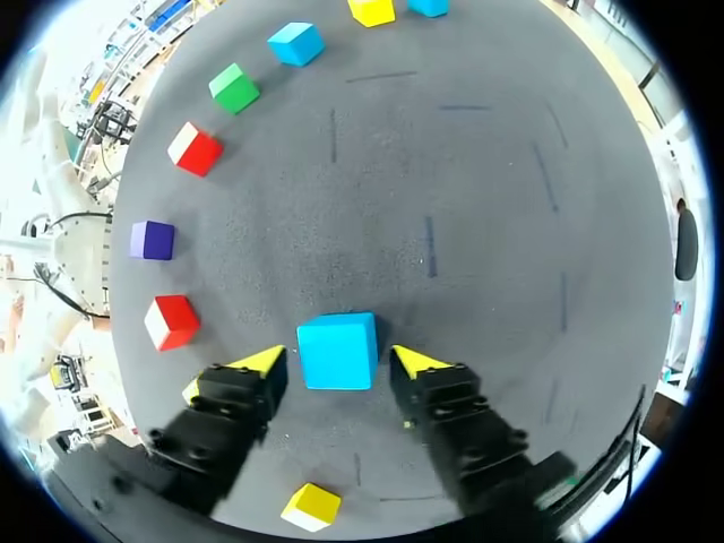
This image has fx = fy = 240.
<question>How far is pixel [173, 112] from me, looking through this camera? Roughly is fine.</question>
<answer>The depth is 19 cm.</answer>
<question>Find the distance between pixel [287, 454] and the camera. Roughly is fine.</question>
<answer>The depth is 13 cm.</answer>
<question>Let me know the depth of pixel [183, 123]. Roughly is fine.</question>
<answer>About 18 cm.</answer>
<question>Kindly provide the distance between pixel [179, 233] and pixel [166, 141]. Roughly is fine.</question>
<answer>That's roughly 13 cm.</answer>
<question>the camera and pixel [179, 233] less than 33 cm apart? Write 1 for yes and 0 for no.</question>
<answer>1</answer>
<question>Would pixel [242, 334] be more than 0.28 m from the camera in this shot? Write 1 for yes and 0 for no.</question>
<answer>0</answer>
